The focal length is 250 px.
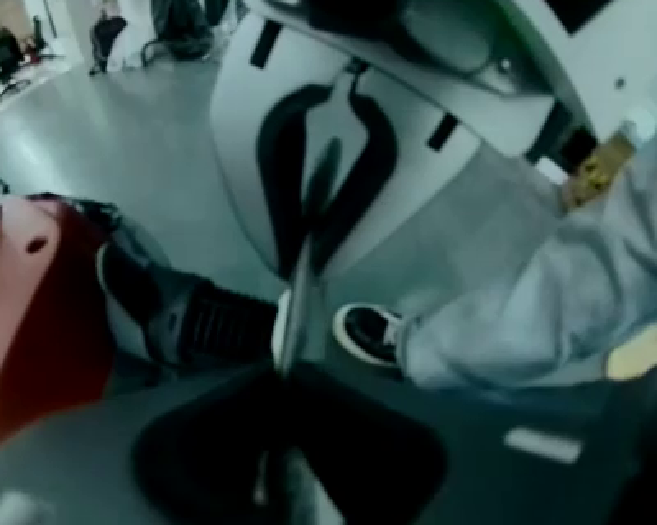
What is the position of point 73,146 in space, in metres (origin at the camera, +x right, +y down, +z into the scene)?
(-1.145, -0.523, 0.689)

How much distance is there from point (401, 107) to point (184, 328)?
12.8 centimetres

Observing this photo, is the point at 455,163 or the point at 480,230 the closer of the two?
the point at 455,163

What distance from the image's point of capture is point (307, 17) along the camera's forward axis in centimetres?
5.9

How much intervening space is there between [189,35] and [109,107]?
731 mm

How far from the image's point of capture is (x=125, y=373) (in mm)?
98

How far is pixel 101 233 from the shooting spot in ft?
0.416

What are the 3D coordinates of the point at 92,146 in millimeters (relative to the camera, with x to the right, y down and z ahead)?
(-996, -495, 700)

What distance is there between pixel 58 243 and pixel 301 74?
124 millimetres

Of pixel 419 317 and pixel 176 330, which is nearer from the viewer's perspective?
pixel 176 330

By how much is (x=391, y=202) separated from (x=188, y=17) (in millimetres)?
1977

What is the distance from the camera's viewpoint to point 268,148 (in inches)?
3.70

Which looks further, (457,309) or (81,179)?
(81,179)

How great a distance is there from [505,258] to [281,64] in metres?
0.841

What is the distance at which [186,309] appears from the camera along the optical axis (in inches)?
4.01

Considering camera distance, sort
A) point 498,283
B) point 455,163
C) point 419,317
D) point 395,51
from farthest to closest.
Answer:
1. point 419,317
2. point 498,283
3. point 455,163
4. point 395,51

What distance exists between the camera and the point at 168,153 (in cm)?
72.5

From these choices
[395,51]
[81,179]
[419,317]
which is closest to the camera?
[395,51]

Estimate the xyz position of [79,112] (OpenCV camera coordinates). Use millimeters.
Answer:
(-1360, -842, 807)

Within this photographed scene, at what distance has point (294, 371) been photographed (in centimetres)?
8.6

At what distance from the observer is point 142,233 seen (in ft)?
0.587

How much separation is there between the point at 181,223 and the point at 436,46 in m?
0.694

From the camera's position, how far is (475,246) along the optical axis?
0.697m
